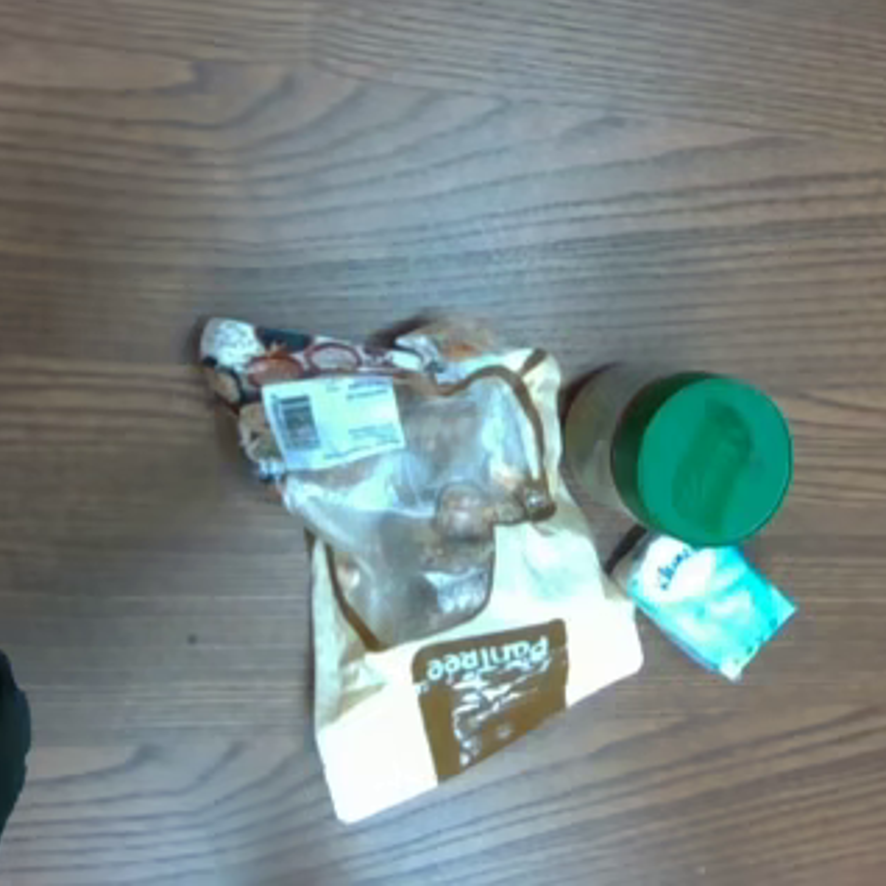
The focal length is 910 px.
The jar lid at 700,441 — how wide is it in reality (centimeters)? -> approximately 6.8 cm
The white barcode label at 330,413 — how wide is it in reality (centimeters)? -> approximately 4.8 cm
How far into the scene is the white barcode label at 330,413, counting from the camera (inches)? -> approximately 13.6 in
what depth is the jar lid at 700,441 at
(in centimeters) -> approximately 34.1 cm
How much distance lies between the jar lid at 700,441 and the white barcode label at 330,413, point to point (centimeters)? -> approximately 14.1 cm
